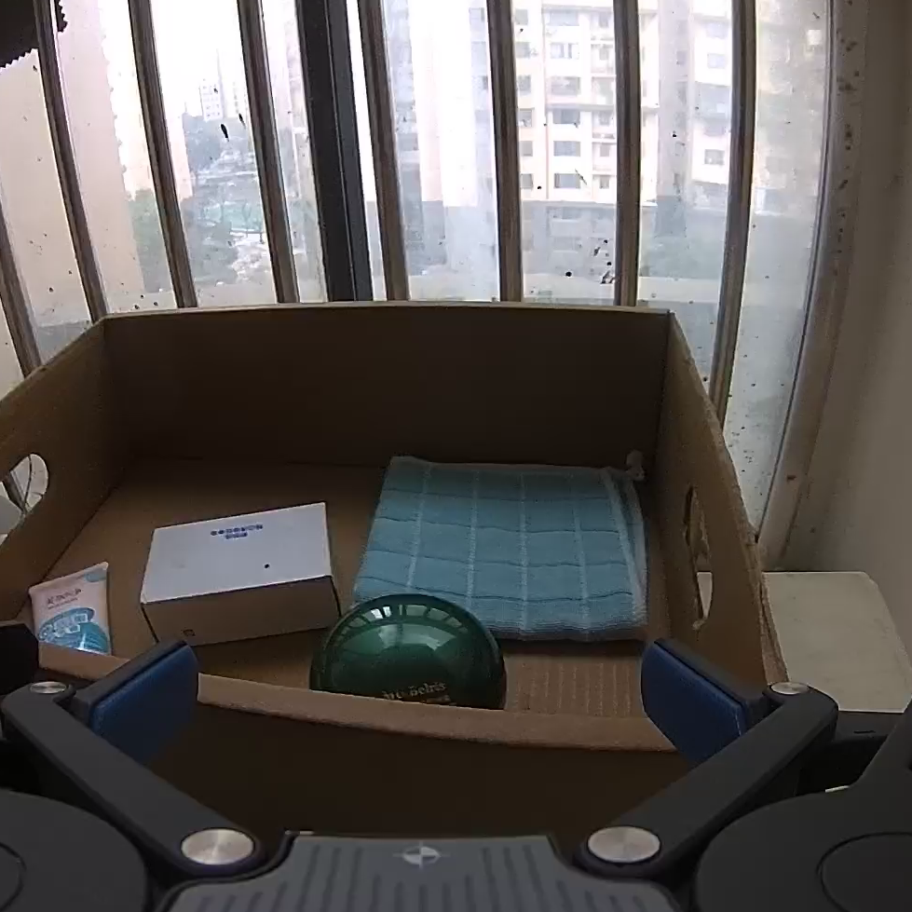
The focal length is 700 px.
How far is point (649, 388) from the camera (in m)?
0.382
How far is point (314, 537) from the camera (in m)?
0.340
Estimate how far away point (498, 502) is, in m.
0.392
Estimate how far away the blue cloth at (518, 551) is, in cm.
37.0
